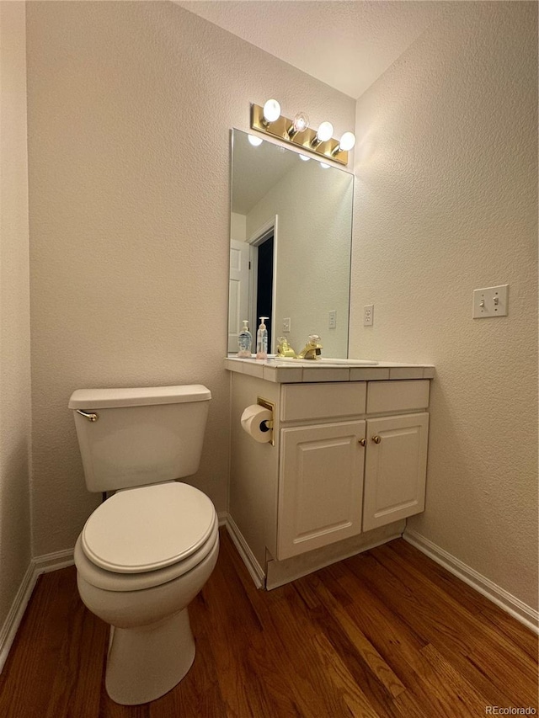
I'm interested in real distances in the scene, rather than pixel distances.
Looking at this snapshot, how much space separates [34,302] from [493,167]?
1810 mm

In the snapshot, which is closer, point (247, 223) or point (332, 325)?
point (247, 223)

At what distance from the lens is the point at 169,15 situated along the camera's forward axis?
1.31 meters

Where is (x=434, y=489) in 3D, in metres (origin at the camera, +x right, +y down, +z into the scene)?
(0.74, 0.59, 1.34)

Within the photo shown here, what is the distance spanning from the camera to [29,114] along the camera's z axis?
1117 millimetres

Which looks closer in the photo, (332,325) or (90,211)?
(90,211)

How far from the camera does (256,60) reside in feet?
4.88

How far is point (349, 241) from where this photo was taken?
1808 mm

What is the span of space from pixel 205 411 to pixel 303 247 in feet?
3.62

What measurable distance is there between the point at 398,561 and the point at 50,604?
136 centimetres

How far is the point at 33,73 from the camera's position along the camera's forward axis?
44.0 inches

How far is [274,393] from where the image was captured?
106cm

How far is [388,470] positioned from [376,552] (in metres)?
0.42

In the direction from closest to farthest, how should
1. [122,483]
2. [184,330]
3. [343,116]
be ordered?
[122,483]
[184,330]
[343,116]

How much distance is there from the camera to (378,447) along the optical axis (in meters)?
1.22

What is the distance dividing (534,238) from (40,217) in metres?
1.77

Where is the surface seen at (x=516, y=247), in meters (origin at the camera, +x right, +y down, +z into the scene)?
(0.86, -0.39, 1.04)

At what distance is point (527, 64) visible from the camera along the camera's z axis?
1.01 m

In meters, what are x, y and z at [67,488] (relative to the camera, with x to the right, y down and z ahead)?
(-0.83, 0.54, 1.23)

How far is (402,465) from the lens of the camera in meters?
1.29

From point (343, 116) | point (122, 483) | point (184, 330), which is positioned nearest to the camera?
point (122, 483)

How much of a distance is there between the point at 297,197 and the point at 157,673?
202cm

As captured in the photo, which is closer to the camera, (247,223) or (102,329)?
(102,329)
